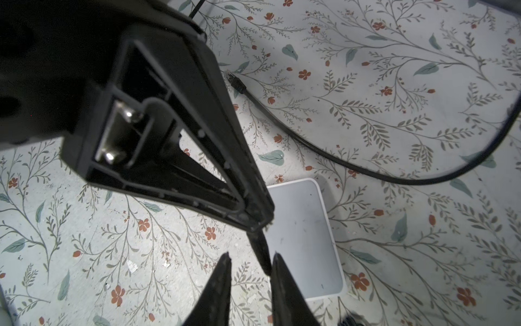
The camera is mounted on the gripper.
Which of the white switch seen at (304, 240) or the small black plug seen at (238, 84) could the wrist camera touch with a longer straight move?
the small black plug
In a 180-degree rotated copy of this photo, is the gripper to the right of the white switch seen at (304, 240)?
yes
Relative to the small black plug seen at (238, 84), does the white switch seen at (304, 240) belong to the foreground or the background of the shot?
the foreground
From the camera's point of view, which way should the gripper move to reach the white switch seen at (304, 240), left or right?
right
